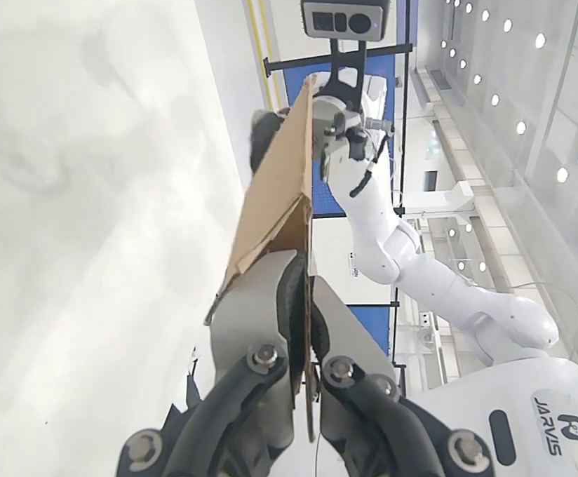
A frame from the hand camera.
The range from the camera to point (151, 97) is 18.4 inches.
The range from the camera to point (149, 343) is 16.8 inches.
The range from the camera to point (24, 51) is 11.4 inches.
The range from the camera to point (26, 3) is 11.5 inches.
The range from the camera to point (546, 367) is 16.7 inches.
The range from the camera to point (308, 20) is 11.2 inches.
